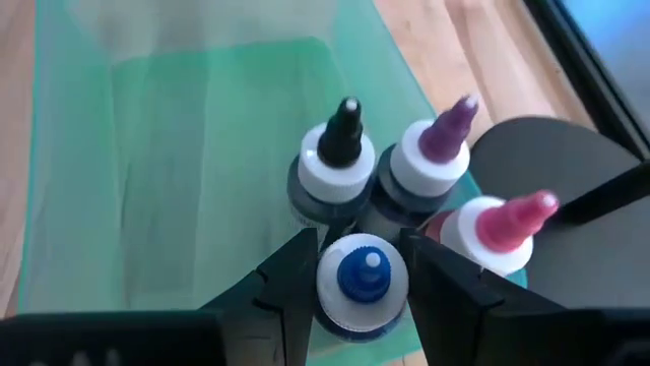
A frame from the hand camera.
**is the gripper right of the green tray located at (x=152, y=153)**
Yes.

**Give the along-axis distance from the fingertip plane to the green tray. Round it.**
11 centimetres.

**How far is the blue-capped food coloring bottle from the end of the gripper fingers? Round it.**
3 centimetres.

